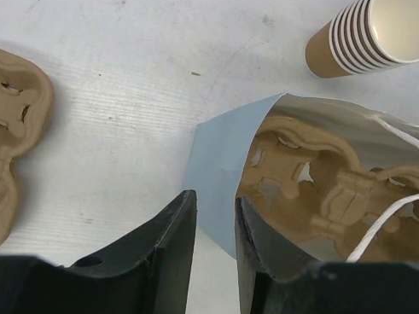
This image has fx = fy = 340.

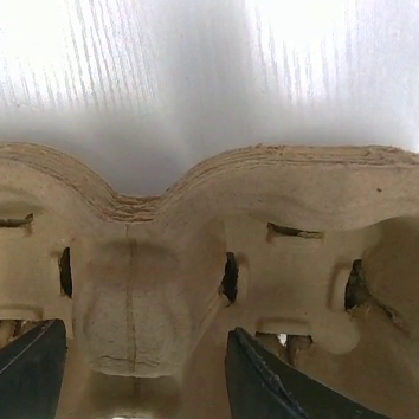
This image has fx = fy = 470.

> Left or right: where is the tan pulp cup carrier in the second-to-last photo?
left
